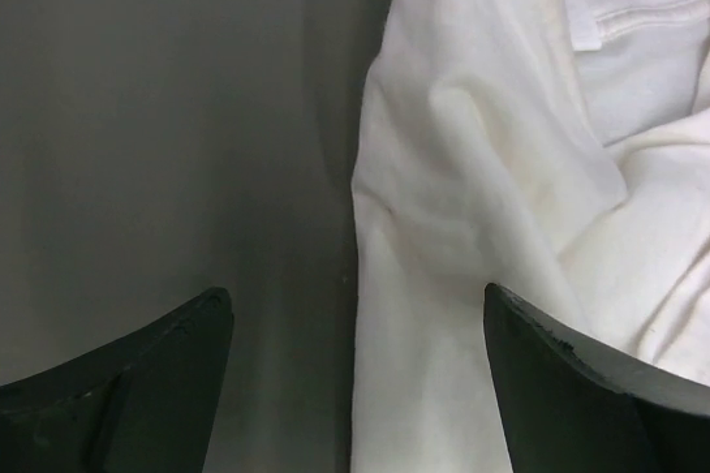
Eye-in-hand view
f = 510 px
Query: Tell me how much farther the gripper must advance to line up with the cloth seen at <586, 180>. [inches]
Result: The cloth seen at <586, 180> is 1.0 inches ahead.
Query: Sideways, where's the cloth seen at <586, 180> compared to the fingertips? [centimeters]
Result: Maybe 6.6 centimeters right.
